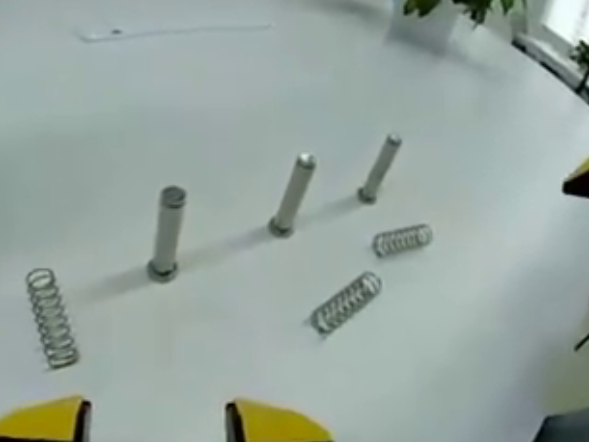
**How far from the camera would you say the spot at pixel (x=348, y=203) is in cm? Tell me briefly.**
From the lens, the spot at pixel (x=348, y=203) is about 31.7 centimetres away.

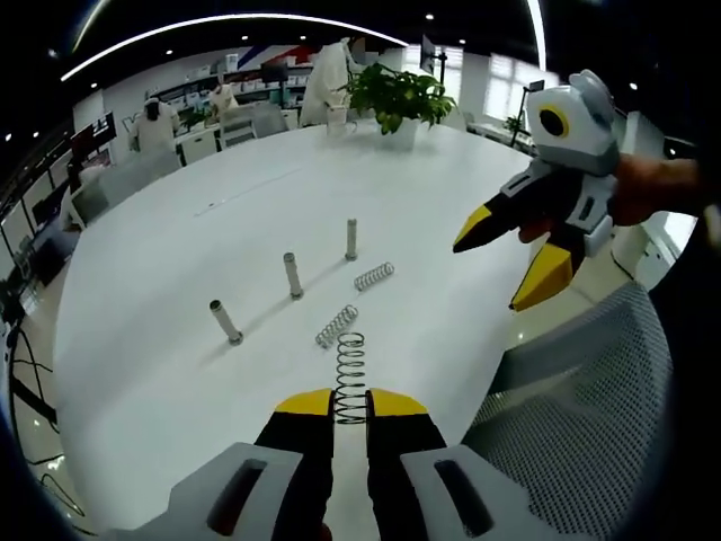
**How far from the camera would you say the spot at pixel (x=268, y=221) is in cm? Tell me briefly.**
From the lens, the spot at pixel (x=268, y=221) is about 38.6 centimetres away.

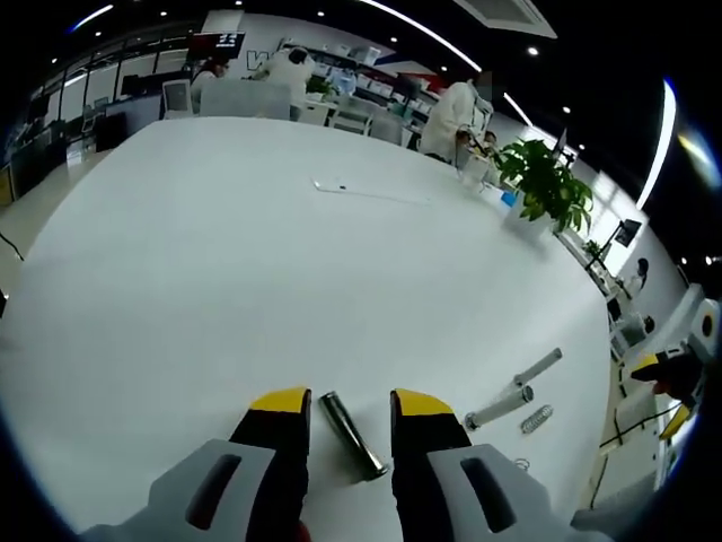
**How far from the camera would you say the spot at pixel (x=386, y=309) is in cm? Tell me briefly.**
From the lens, the spot at pixel (x=386, y=309) is about 20.8 centimetres away.

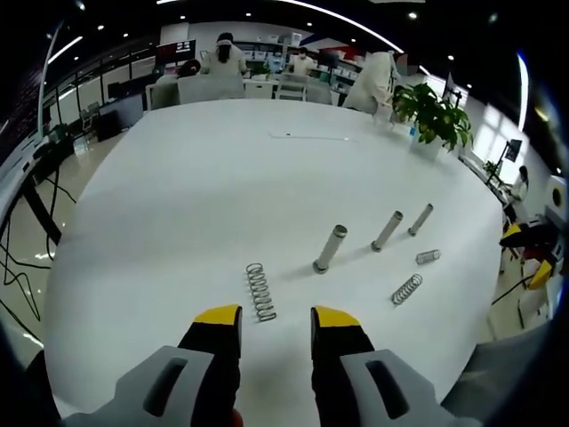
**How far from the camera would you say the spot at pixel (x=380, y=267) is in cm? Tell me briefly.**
From the lens, the spot at pixel (x=380, y=267) is about 19.6 centimetres away.

